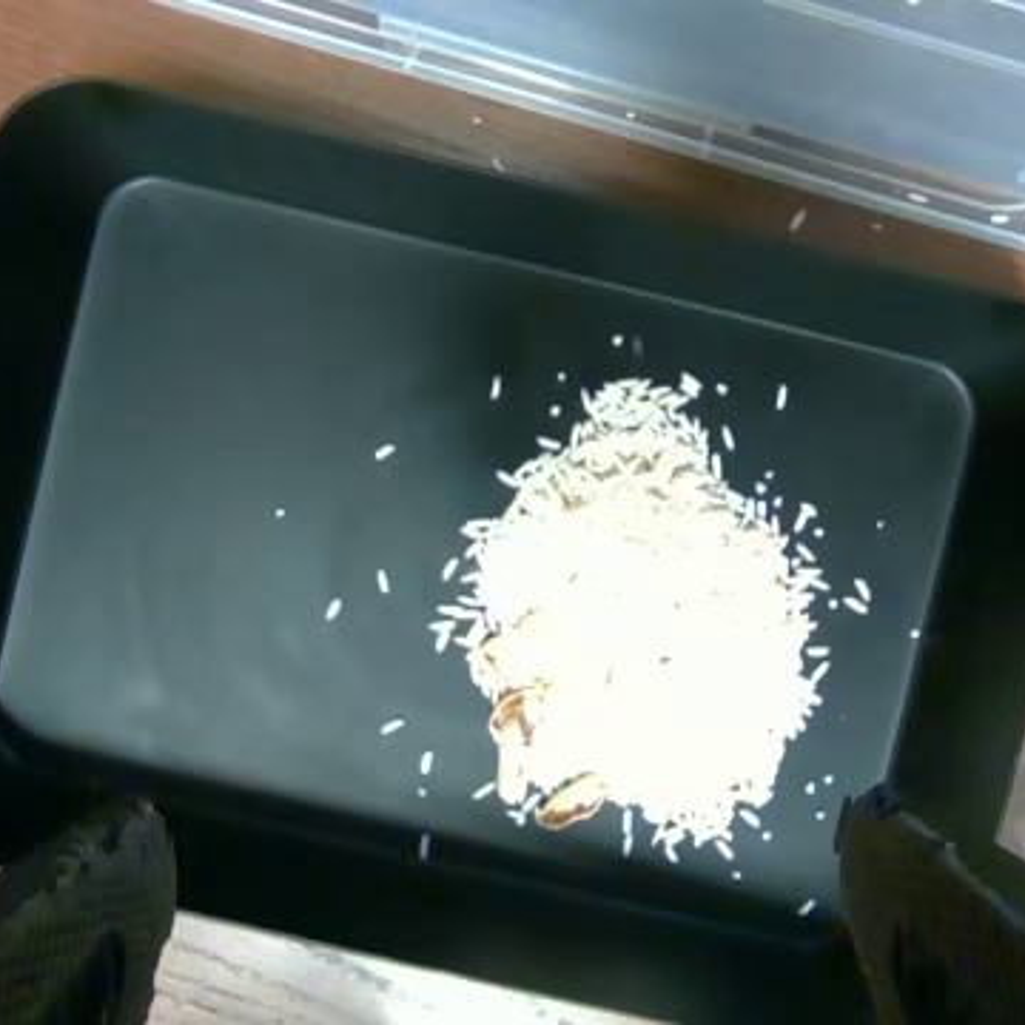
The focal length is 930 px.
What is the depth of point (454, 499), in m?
0.253
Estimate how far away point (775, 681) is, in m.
0.255
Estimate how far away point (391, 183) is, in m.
0.235
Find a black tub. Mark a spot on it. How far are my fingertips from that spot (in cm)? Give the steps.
Where the fingertips would meet: at (487, 841), depth ~ 9.5 cm
Black tub: at (257, 297), depth ~ 25.2 cm
Ahead = object depth - fingertip depth = 25.2 - 9.5 = 15.7 cm
Right of the fingertips ~ -6.4 cm
Down from the fingertips ~ -9.3 cm
Distance = sqrt(ahead**2 + right**2 + down**2) = sqrt(15.7**2 + (-6.4)**2 + (-9.3)**2) = 19.3 cm
